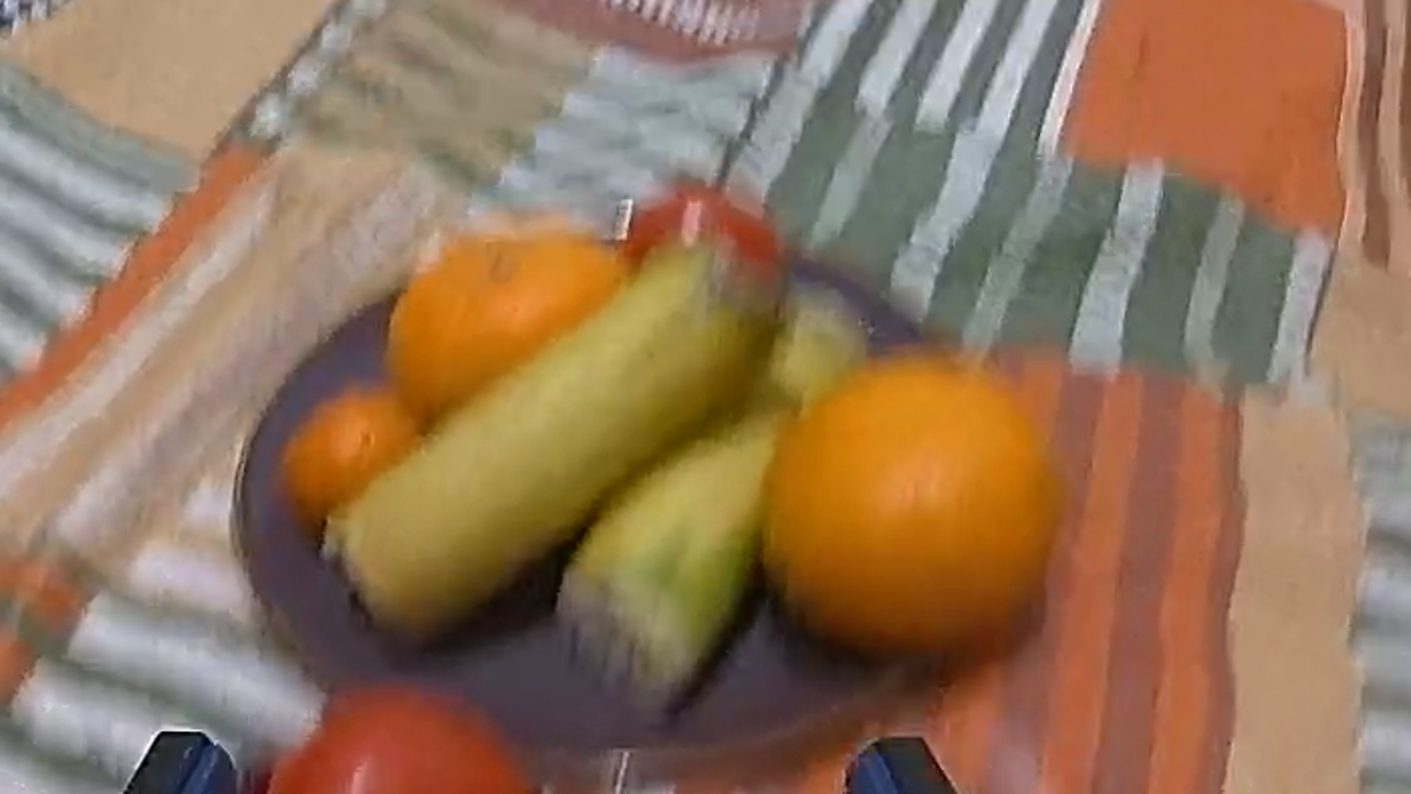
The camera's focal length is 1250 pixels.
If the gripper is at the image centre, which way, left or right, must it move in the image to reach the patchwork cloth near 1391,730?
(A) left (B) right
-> B
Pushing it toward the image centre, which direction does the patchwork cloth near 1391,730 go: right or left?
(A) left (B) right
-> A
